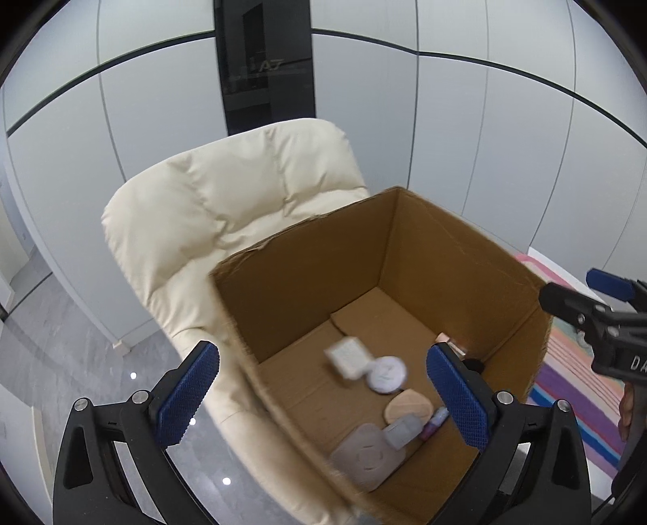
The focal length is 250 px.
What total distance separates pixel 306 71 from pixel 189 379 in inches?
40.53

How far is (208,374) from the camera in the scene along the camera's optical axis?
0.307 feet

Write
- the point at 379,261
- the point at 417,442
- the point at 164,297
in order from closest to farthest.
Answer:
the point at 417,442 < the point at 164,297 < the point at 379,261

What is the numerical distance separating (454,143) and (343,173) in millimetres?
1086

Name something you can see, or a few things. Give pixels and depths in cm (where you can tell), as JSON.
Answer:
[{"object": "white round jar", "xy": [387, 373], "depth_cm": 32.5}, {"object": "open cardboard box", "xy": [307, 278], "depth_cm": 32.6}, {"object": "grey square case", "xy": [366, 456], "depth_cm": 24.9}, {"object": "cream armchair", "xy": [226, 210], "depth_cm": 39.7}, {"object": "white box", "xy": [347, 356], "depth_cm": 32.9}, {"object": "striped cloth", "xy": [574, 387]}]

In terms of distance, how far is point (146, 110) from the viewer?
0.472 meters

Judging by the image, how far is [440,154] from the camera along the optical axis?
1.231 metres

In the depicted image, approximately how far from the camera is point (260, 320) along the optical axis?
0.308 m

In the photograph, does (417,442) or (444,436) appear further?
(417,442)

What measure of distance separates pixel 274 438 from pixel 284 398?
121 mm

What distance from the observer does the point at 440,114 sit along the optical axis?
3.518ft

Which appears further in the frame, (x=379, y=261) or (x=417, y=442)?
(x=379, y=261)

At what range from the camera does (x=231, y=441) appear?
0.199m

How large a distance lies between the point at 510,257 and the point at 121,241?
0.516 metres

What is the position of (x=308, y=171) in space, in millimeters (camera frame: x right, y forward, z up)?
(-26, 464, 201)

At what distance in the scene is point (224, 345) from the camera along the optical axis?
335 mm

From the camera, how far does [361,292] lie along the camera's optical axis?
458 mm

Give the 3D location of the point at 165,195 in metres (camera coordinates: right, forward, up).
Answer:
(-0.238, 0.313, 0.118)
